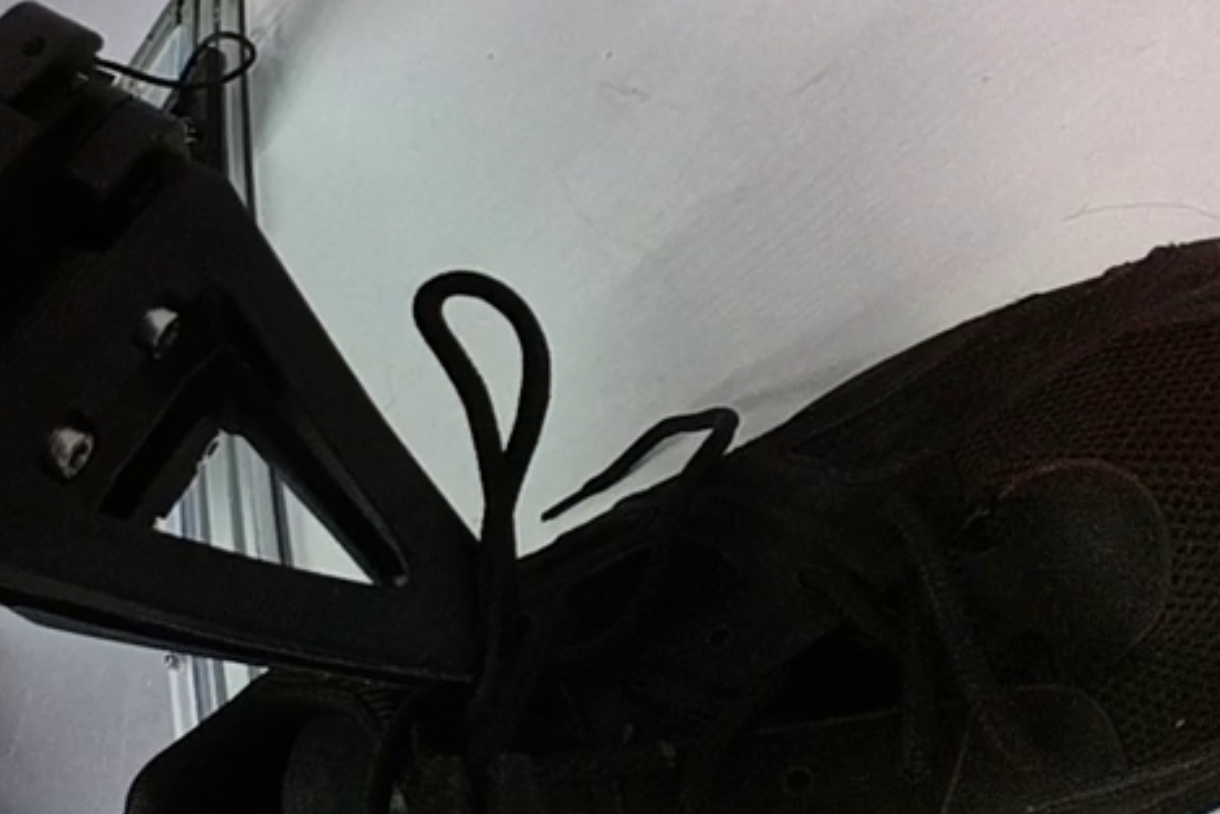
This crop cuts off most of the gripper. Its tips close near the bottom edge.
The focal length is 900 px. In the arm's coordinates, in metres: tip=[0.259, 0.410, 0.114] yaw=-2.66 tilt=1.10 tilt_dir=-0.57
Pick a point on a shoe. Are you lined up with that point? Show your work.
Shoe: pixel (953, 638)
Going straight down, the gripper lands at: (631, 769)
Gap right in the picture ≈ 0.042 m
Gap up in the picture ≈ 0.013 m
Picture right, in the arm's axes = (cos(yaw), sin(yaw)) = (cos(-2.66), sin(-2.66)) = (-0.886, -0.463)
Picture up, in the arm's axes = (-sin(yaw), cos(yaw)) = (0.463, -0.886)
Move = gap right · picture right + gap up · picture up = 0.042 · (-0.886, -0.463) + 0.013 · (0.463, -0.886) = (-0.031, -0.031) m
Goal = tip + move = (0.259, 0.410) + (-0.031, -0.031) = (0.228, 0.379) m
Length of the move = √((-0.031)² + (-0.031)²) = 0.044 m
Lined up (within 0.02 m)? 0.044 ≥ 0.02, so no
